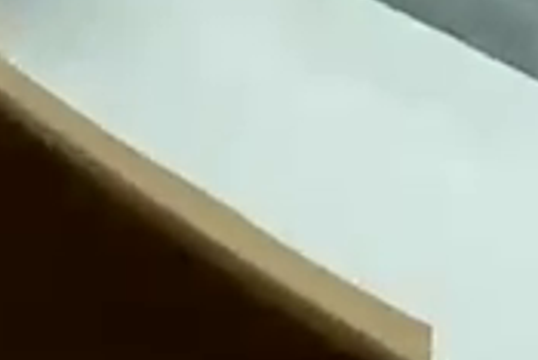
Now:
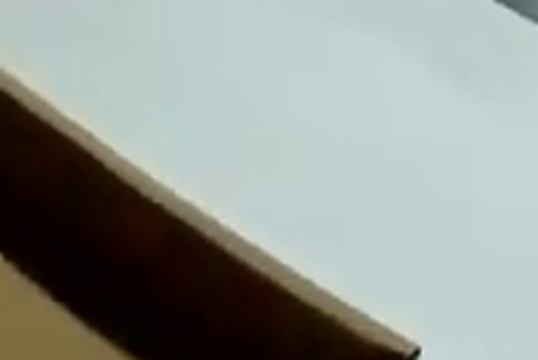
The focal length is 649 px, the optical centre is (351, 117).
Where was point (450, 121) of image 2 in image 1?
[463, 179]
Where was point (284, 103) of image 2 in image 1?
[324, 167]
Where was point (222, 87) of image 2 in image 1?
[273, 155]
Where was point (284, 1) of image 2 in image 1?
[321, 76]
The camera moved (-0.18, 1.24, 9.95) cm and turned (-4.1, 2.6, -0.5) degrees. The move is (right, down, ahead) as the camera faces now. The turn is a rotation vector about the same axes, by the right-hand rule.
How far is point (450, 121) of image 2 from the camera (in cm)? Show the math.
Same point in image 1: (463, 179)
Lens distortion: small
With the camera's turn undone = (463, 179) rotated by (4.1, -2.6, 0.5) degrees = (432, 133)
Disparity in x = 432 - 450 = -18 px
Pixels from centre = 432 - 351 = 81 px
Depth = (focal length · move right - pixels from centre · move ahead) / disparity = (649 · (-0.18) - 81 · 9.95) / (-18) = (-116.82 - 805.95) / (-18) = -922.77 / (-18) = 51.3 cm
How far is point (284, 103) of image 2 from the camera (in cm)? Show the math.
Same point in image 1: (324, 167)
Lens distortion: small
With the camera's turn undone = (324, 167) rotated by (4.1, -2.6, 0.5) degrees = (294, 120)
Disparity in y = 120 - 103 = 17 px
Pixels from centre = 120 - 117 = 3 px
Depth = (focal length · move down - pixels from centre · move ahead) / disparity = (649 · 1.24 - 3 · 9.95) / 17 = (804.76 - 29.85) / 17 = 774.91 / 17 = 45.6 cm
